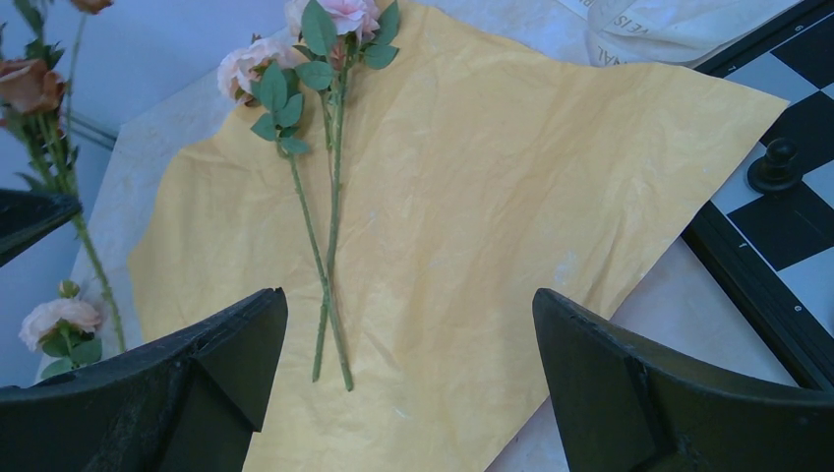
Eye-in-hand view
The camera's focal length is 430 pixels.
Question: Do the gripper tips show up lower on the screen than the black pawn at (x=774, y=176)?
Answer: Yes.

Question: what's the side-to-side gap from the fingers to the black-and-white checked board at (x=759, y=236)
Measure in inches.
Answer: 6.8 inches right to line up with the black-and-white checked board at (x=759, y=236).

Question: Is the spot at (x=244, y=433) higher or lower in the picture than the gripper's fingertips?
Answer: In the picture, the spot at (x=244, y=433) appears lower than the gripper's fingertips.

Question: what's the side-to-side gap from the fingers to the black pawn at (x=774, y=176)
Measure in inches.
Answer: 7.0 inches right to line up with the black pawn at (x=774, y=176).

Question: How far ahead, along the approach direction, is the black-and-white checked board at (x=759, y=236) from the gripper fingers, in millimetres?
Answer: 53 millimetres more.

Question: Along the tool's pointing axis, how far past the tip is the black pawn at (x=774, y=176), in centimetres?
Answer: Looks like 7.3 centimetres.

